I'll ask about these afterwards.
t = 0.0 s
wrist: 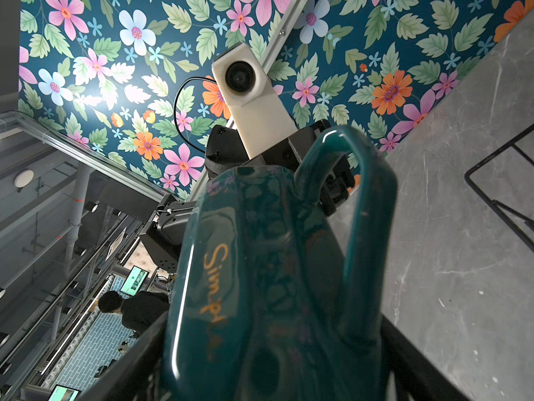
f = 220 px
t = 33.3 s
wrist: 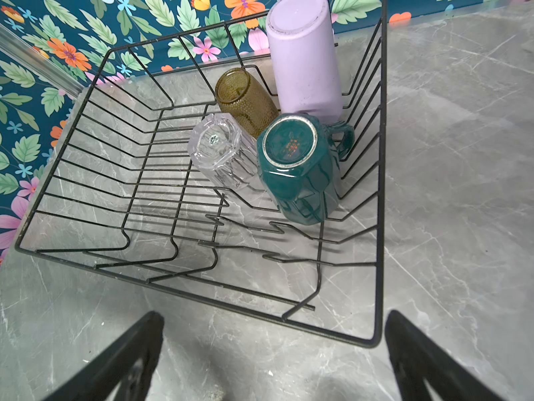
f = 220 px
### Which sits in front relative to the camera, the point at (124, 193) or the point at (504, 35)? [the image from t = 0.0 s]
The nearer one is the point at (504, 35).

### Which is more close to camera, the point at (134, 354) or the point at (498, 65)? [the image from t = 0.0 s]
The point at (134, 354) is closest.

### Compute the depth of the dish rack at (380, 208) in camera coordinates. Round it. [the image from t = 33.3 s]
The dish rack at (380, 208) sits about 17 centimeters away.

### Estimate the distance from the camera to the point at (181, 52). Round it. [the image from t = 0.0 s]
Close to 56 centimeters.

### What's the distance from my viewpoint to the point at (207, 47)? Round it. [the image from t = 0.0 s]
That's 55 centimeters.

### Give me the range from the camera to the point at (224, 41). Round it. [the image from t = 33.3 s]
Somewhere near 46 centimeters.

